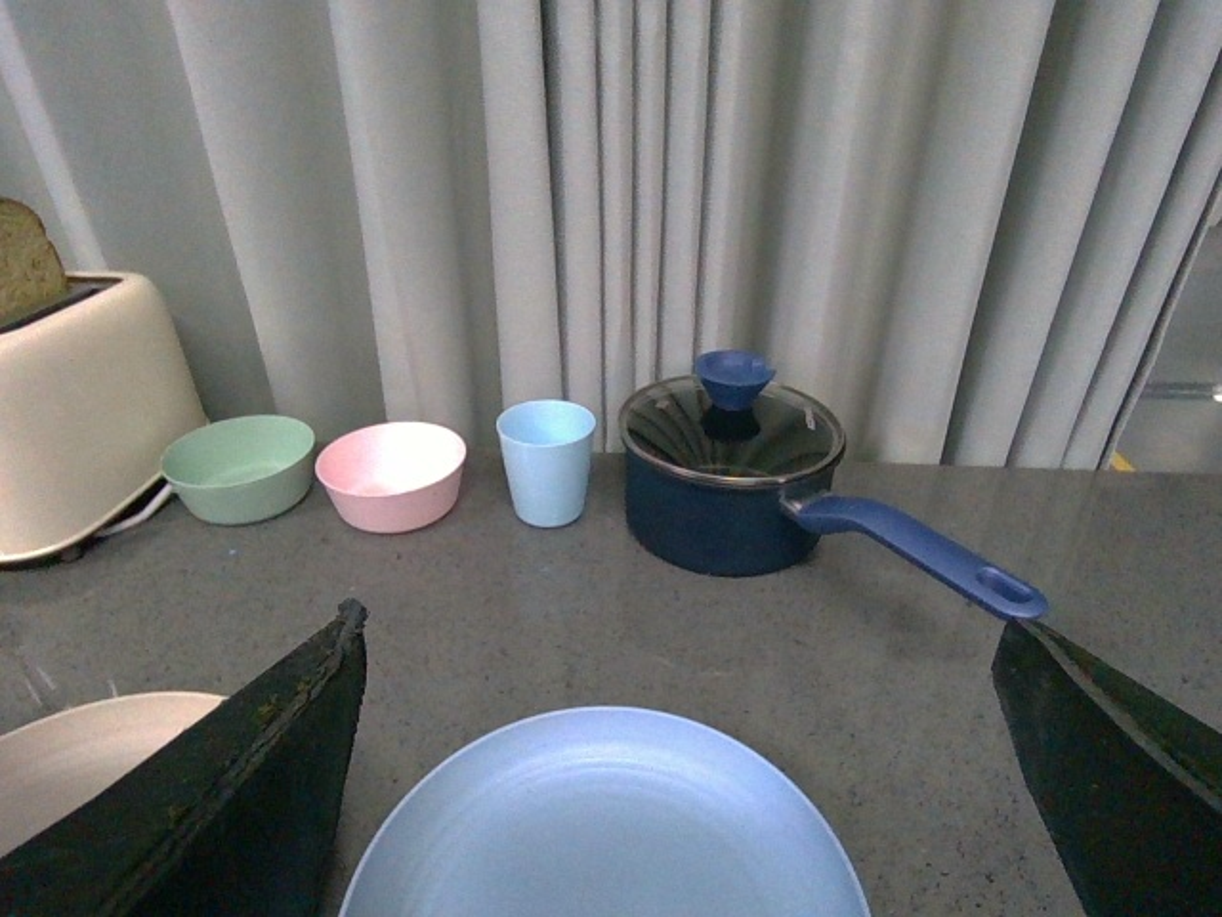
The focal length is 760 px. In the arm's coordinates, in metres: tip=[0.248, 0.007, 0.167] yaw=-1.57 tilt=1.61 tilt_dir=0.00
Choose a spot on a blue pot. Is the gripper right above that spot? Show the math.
Blue pot: pixel (730, 480)
Going straight down, the gripper lands: below the image
Error right in the image: about 0.065 m
Error up in the image: about 0.363 m
Image right, in the arm's axes = (cos(yaw), sin(yaw)) = (cos(-1.57), sin(-1.57)) = (0.001, -1.000)
Image up, in the arm's axes = (-sin(yaw), cos(yaw)) = (1.000, 0.001)
Move = error right * image right + error up * image up = 0.065 * (0.001, -1.000) + 0.363 * (1.000, 0.001) = (0.363, -0.065) m
New position = tip + move = (0.248, 0.007) + (0.363, -0.065) = (0.611, -0.058) m
Distance to move = sqrt(0.363^2 + (-0.065)^2) = 0.369 m
Lined up (within 0.02 m)? 0.369 >= 0.02, so no
